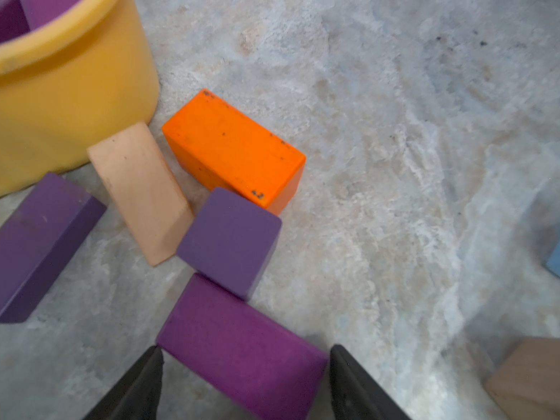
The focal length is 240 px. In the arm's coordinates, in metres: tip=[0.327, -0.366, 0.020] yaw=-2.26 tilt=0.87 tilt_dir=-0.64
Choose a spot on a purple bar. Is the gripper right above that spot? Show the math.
Purple bar: pixel (240, 367)
Spot straight below the gripper: (247, 353)
Offset right in the picture ≈ -0.002 m
Offset up in the picture ≈ -0.003 m
Picture right, in the arm's axes = (cos(yaw), sin(yaw)) = (cos(-2.26), sin(-2.26)) = (-0.636, -0.772)
Picture up, in the arm's axes = (-sin(yaw), cos(yaw)) = (0.772, -0.636)
Move = offset right × picture right + offset up × picture up = -0.002 × (-0.636, -0.772) + (-0.003) × (0.772, -0.636) = (-0.001, 0.003) m
New position = tip + move = (0.327, -0.366) + (-0.001, 0.003) = (0.326, -0.363) m
Distance to move = √((-0.001)² + 0.003²) = 0.003 m
Lined up (within 0.02 m)? 0.003 < 0.02, so yes
